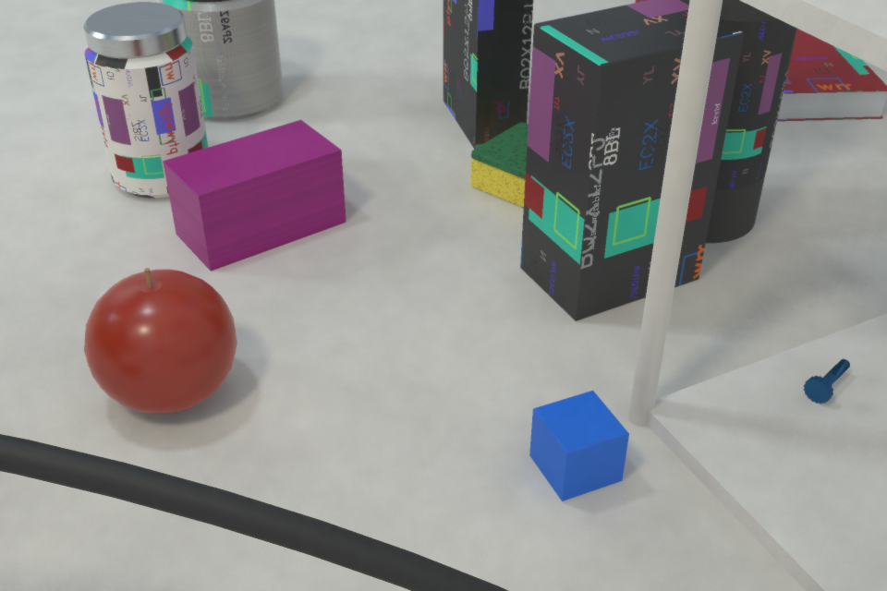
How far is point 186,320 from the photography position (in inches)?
19.60

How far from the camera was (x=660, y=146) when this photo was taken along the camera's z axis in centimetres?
55.3

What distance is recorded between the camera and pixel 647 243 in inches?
23.25

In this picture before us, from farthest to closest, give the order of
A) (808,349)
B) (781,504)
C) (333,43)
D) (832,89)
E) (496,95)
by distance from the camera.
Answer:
(333,43) → (832,89) → (496,95) → (808,349) → (781,504)

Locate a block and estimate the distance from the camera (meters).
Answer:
(256, 193), 0.631 meters

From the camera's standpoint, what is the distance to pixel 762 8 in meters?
0.374

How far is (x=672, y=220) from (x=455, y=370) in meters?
0.163

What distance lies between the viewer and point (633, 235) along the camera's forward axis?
0.581m

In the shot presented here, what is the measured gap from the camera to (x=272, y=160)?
25.28 inches

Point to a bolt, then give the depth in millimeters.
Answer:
(824, 385), 518 millimeters

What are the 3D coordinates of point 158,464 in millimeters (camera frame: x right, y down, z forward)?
(-141, 84, 505)

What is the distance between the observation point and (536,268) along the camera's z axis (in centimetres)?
62.3

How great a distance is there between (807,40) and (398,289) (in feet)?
1.564

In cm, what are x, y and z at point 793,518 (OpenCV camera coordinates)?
(15.9, 10.2, 46.5)

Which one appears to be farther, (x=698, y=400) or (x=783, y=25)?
(x=783, y=25)

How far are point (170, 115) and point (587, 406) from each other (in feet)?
1.166

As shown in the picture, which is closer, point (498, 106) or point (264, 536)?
point (264, 536)

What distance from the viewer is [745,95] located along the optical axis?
0.604 meters

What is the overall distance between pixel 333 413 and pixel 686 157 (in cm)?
22.5
